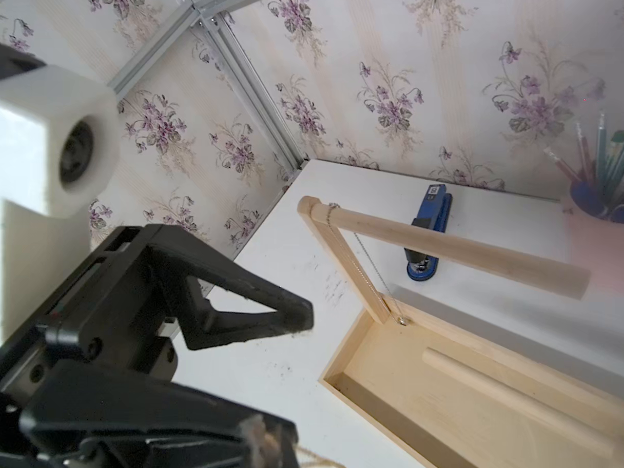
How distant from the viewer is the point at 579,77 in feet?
1.429

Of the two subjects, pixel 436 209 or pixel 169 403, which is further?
pixel 436 209

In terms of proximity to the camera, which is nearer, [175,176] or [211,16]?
[211,16]

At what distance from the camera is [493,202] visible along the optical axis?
0.577 m

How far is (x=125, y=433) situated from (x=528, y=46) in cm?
51.9

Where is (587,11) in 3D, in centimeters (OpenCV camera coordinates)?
(26.3, -20.0, 39.1)

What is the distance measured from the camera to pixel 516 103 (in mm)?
497

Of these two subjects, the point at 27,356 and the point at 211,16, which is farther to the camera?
the point at 211,16

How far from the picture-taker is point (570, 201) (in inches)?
15.94

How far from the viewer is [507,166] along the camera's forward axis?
57.0 cm

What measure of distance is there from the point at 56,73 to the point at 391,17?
0.507 metres

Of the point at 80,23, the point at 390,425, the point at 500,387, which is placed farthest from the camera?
the point at 80,23

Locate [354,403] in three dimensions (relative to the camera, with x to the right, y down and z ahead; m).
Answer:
(0.056, 0.218, 0.478)

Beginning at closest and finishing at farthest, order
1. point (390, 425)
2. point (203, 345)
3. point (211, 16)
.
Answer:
1. point (203, 345)
2. point (390, 425)
3. point (211, 16)

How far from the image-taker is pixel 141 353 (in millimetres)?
151

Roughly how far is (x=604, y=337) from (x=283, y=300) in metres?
0.423

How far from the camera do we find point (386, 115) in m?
0.640

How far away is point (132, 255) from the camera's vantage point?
14.2 centimetres

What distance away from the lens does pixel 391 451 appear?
427mm

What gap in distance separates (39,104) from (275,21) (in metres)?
0.636

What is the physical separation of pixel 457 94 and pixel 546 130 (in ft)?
0.385

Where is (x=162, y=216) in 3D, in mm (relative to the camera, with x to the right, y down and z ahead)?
(-333, -37, 732)

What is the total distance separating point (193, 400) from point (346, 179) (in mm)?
688
